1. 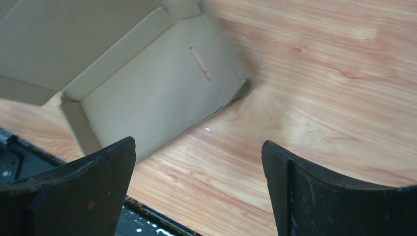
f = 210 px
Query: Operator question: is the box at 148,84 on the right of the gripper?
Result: no
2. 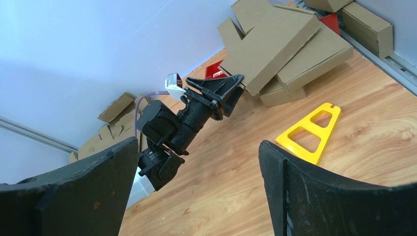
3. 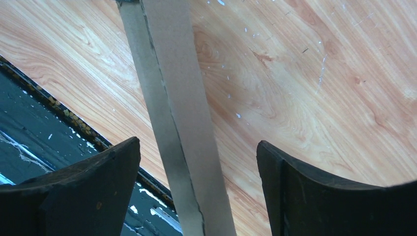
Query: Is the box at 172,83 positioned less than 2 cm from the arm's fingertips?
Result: no
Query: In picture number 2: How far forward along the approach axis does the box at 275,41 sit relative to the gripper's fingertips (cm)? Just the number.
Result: 32.7
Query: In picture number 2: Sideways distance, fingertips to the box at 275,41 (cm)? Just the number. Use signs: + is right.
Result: +15.2
